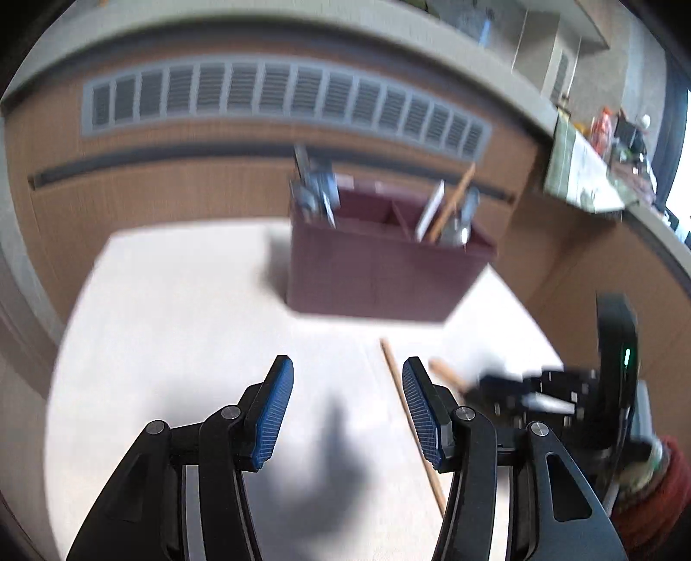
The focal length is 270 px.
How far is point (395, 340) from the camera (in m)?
0.246
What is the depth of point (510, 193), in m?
0.426
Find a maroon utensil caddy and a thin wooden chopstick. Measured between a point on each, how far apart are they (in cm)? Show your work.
Maroon utensil caddy: pixel (363, 267), depth ≈ 20.2 cm
Thin wooden chopstick: pixel (394, 370), depth ≈ 21.9 cm
Offset in the image plane ≈ 9.1 cm
Depth offset = 21.9 − 20.2 = 1.7 cm
Distance = √(offset in the image plane² + depth offset²) = √(9.1² + 1.7²) = 9.3 cm
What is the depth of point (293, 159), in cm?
29.9
